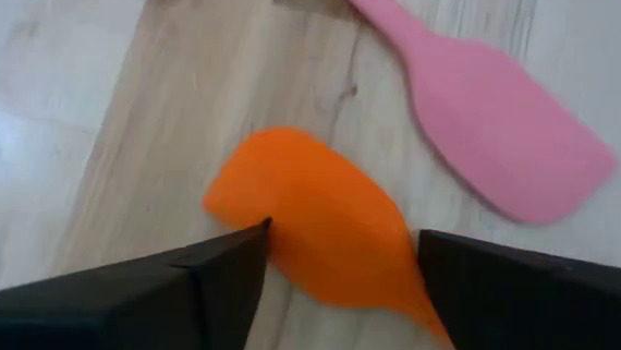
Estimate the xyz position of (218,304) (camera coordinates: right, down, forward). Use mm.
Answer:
(-18, 25, 68)

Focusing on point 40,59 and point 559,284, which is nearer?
point 559,284

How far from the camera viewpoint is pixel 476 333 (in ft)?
0.261

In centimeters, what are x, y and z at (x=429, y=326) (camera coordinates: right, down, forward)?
(3.5, 4.4, 10.1)

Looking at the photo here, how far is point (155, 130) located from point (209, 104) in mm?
18

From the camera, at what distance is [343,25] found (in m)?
0.111

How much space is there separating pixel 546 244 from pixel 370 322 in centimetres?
5.7

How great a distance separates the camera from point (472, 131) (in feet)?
0.354

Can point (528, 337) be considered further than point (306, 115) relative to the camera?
No

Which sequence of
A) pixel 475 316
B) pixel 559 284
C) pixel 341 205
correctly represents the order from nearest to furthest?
pixel 559 284, pixel 475 316, pixel 341 205

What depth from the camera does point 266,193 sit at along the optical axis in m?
0.105

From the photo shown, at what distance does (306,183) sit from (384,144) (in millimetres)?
27

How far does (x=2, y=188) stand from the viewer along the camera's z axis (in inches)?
4.11

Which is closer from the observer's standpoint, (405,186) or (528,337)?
(528,337)

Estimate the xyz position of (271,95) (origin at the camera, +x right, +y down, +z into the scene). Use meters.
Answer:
(-0.012, -0.024, 0.110)

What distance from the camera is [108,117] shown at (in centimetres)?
10.5

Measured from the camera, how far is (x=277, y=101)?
0.359 ft

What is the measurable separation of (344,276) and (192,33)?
87 millimetres

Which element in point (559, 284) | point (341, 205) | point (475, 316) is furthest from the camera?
point (341, 205)

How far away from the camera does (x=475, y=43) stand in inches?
4.34

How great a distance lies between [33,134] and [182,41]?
5.3 cm

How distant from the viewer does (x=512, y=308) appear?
0.069 metres

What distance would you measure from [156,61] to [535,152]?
4.65 inches
